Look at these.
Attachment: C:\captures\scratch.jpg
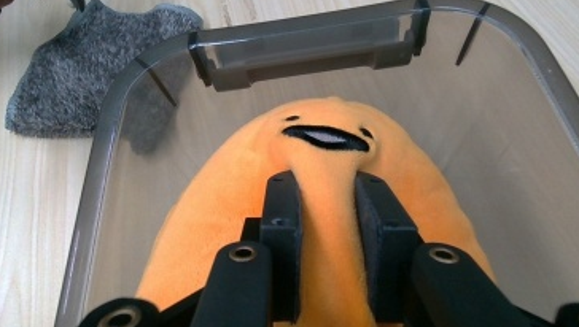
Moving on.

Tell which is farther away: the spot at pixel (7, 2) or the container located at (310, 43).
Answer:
It would be the spot at pixel (7, 2).
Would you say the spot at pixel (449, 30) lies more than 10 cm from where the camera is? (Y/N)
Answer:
Y
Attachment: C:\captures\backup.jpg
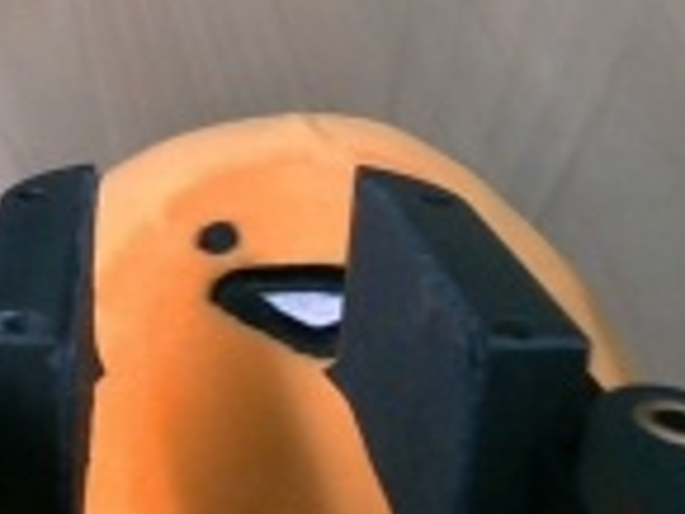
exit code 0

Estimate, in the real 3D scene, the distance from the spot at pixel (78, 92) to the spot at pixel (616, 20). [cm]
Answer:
14.5 cm
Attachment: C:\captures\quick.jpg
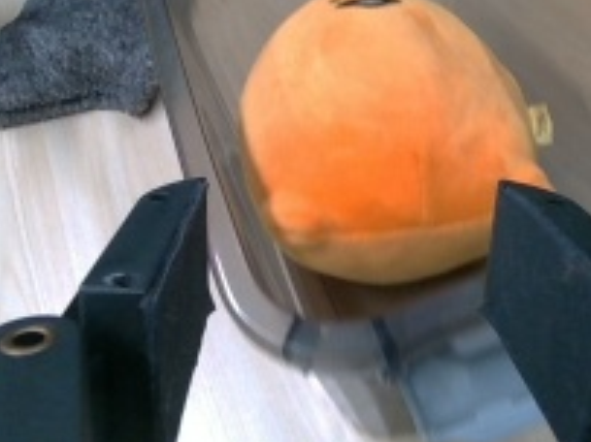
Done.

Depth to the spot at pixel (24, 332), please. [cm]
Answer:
I'd estimate 6.8 cm.
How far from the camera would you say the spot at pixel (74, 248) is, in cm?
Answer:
About 35.8 cm from the camera.
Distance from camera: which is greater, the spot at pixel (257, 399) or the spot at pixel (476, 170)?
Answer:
The spot at pixel (257, 399) is more distant.
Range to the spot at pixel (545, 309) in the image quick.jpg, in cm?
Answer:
Close to 8.6 cm.
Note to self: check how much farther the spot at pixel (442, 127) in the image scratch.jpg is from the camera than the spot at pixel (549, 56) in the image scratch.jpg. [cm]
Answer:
Something like 13.6 cm.
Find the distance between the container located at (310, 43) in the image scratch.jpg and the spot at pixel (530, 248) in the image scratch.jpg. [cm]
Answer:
Best guess: 18.7 cm.
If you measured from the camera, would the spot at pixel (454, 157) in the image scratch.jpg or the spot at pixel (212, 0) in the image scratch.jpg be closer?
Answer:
The spot at pixel (454, 157) in the image scratch.jpg is closest.
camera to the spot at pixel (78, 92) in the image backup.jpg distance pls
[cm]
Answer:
Its depth is about 27.4 cm.
